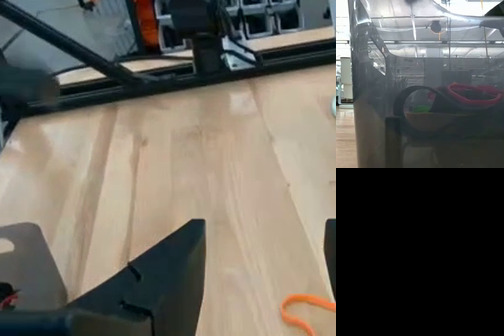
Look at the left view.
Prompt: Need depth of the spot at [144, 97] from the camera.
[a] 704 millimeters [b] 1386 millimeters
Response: a

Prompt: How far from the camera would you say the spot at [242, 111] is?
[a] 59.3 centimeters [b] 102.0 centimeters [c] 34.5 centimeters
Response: a

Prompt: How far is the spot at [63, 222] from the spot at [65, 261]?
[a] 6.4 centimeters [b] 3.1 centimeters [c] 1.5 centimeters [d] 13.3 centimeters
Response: a

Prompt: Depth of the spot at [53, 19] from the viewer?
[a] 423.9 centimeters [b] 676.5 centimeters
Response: a

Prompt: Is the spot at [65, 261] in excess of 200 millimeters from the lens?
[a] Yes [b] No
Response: a

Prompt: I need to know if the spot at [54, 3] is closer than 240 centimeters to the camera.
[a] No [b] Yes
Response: a

